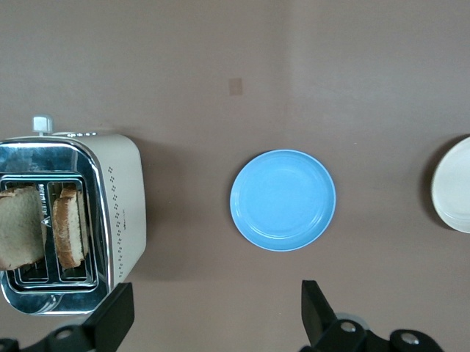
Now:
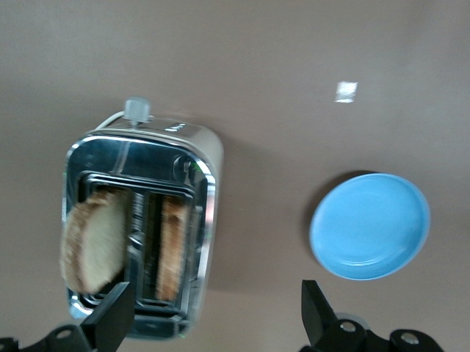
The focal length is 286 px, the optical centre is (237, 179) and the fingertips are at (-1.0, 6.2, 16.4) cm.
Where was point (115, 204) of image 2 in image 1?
[24, 197]
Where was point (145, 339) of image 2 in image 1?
[72, 313]
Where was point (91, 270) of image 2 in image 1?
[6, 250]
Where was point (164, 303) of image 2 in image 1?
[82, 277]
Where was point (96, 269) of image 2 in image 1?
[12, 250]
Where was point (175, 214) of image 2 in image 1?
[68, 196]
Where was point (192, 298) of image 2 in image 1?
[102, 268]
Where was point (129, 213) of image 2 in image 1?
[39, 202]
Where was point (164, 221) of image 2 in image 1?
[55, 200]
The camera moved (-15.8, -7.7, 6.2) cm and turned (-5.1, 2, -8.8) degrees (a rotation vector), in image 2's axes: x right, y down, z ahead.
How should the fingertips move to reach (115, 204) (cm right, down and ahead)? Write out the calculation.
In image 1: (24, 197)
Lens distortion: small
Corrected for the turn = (24, 197) rotated by (5.1, -2, 8.8) degrees = (9, 137)
Shift in x = 9 − 115 = -106 px
Pixels from centre = 9 − 237 = -228 px
Depth = (focal length × move right − pixels from centre × move ahead) ÷ shift = (286 × (-15.8) − (-228) × 6.2) ÷ (-106) = (-4518.8 − (-1413.6)) ÷ (-106) = -3105.2 ÷ (-106) = 29.3 cm
Right of the camera ≈ -12.6 cm
Down from the camera ≈ 2.7 cm
From the fingertips = (right, down, depth) − fingertips = (-12.6, 2.7, 29.3) − (-1.0, 6.2, 16.4) = (-11.6, -3.5, 12.9) cm
Would the fingertips close on that exact spot? no
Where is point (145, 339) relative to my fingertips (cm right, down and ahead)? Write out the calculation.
In image 1: (72, 313)
Lens distortion: small
Corrected for the turn = (72, 313) rotated by (5.1, -2, 8.8) degrees = (48, 259)
Shift in x = 48 − 145 = -97 px
Pixels from centre = 48 − 237 = -189 px
Depth = (focal length × move right − pixels from centre × move ahead) ÷ shift = (286 × (-15.8) − (-189) × 6.2) ÷ (-97) = (-4518.8 − (-1171.8)) ÷ (-97) = -3347 ÷ (-97) = 34.5 cm
Right of the camera ≈ -11.2 cm
Down from the camera ≈ 19.6 cm
From the fingertips = (right, down, depth) − fingertips = (-11.2, 19.6, 34.5) − (-1.0, 6.2, 16.4) = (-10.2, 13.4, 18.1) cm
Would the fingertips close on that exact spot? no
